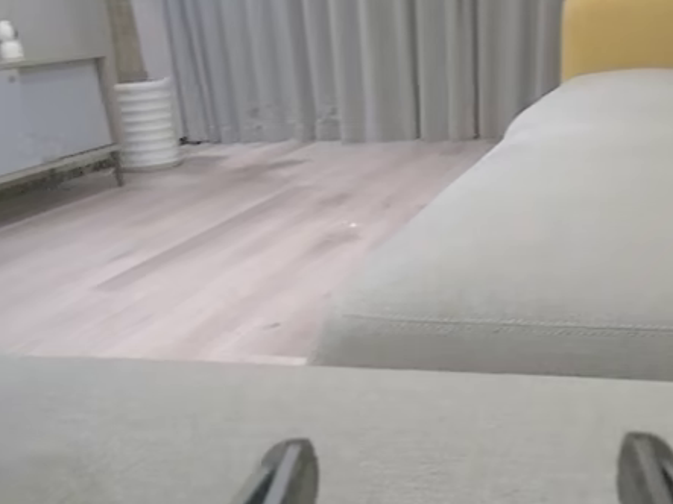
1. So how far is the spot at pixel (309, 311) from the spot at pixel (22, 66), in metres? Use a full sentence.
The straight-line distance between the spot at pixel (309, 311) and the spot at pixel (22, 66) is 1.73 metres.
2. So how far away from us is the spot at pixel (309, 311) in this picture, in metres? Use a full sentence.
Looking through the camera, the spot at pixel (309, 311) is about 1.66 metres away.
3. what depth is the spot at pixel (420, 343) at
Measure in metres. Use a full sentence.
The spot at pixel (420, 343) is at a depth of 0.63 metres.
